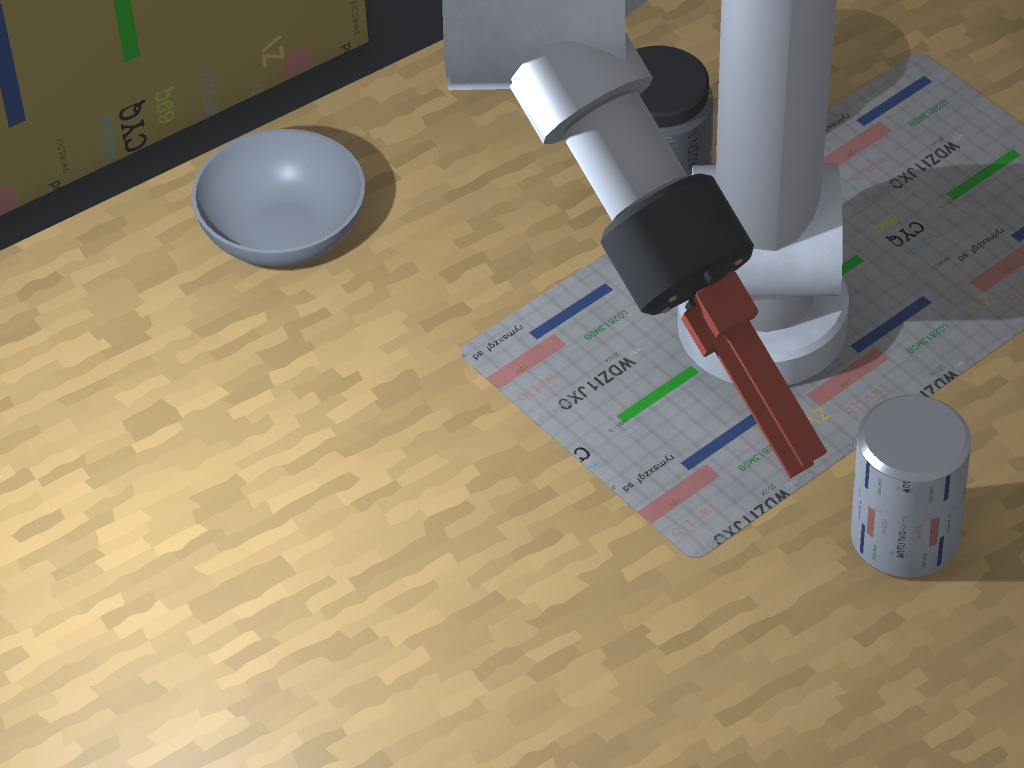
Q1. How far off is the can from whoever took this picture?
A1. 2.07 meters

Q2. how wide would u say the can is
A2. 0.07 meters

Q3. More than 0.08 meters wide: is that true of the bowl near 279,196?
A3. Yes

Q4. Estimate the actual length of the can.
A4. 0.13 meters

